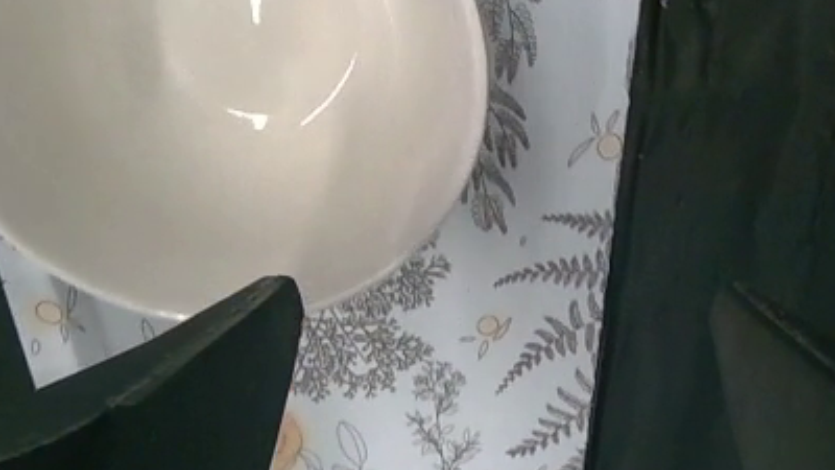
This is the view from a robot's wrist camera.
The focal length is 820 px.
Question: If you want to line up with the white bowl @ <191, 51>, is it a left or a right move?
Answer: Left

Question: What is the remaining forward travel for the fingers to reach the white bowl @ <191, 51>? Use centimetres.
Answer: 9.4 centimetres

